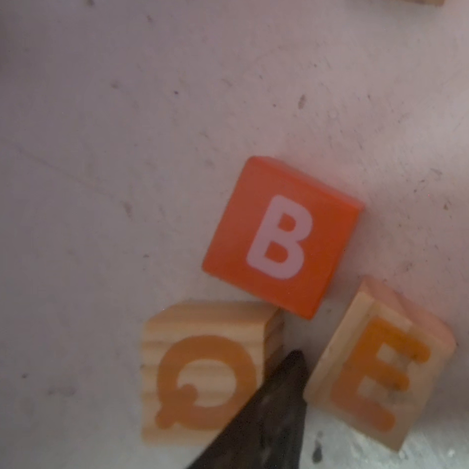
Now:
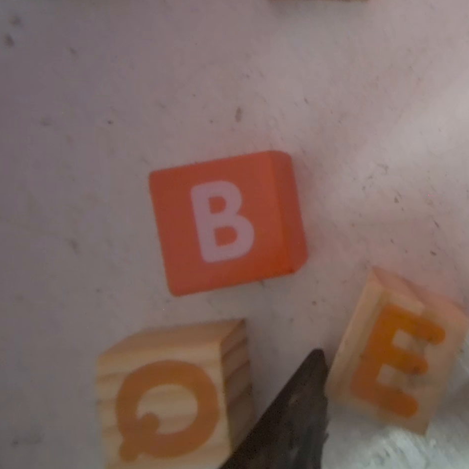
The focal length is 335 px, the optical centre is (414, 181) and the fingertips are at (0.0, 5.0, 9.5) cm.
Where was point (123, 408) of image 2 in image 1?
[164, 376]
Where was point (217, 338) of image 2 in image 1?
[262, 320]
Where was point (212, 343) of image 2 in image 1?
[257, 324]
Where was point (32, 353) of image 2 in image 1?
[78, 309]
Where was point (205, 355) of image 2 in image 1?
[250, 335]
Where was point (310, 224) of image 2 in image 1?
[358, 218]
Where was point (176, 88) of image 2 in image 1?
[244, 68]
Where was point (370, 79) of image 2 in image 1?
[435, 83]
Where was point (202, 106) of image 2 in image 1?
[267, 89]
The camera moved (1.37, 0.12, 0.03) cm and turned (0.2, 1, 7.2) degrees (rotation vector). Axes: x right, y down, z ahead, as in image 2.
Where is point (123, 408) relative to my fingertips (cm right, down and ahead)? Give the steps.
Same point in image 1: (164, 376)
Lens distortion: small
Without the rotation = (164, 376) rotated by (-0.2, -1, -7.2) degrees = (181, 411)
Disparity in x = 181 - 123 = 58 px
Pixels from centre = 181 - 414 = -233 px
Depth = (focal length * move right - pixels from centre * move ahead) / disparity = (335 * 1.37 - (-233) * 0.03) / 58 = (458.95 - (-6.99)) / 58 = 465.94 / 58 = 8.0 cm
Right of the camera ≈ -7.0 cm
Down from the camera ≈ 5.1 cm
Offset = (right, down, depth) - fingertips = (-7.0, 5.1, 8.0) - (0.0, 5.0, 9.5) = (-7.0, 0.1, -1.5) cm
Is that point where the fingertips would close? no
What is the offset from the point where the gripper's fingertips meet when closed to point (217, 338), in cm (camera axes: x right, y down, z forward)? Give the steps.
Same point in image 1: (262, 320)
Lens distortion: small
Without the rotation = (262, 320) rotated by (-0.2, -1, -7.2) degrees = (274, 341)
Disparity in x = 274 - 217 = 57 px
Pixels from centre = 274 - 414 = -140 px
Depth = (focal length * move right - pixels from centre * move ahead) / disparity = (335 * 1.37 - (-140) * 0.03) / 57 = (458.95 - (-4.2)) / 57 = 463.15 / 57 = 8.1 cm
Right of the camera ≈ -4.8 cm
Down from the camera ≈ 3.6 cm
Offset = (right, down, depth) - fingertips = (-4.8, 3.6, 8.1) - (0.0, 5.0, 9.5) = (-4.8, -1.4, -1.4) cm
Is that point where the fingertips would close? no
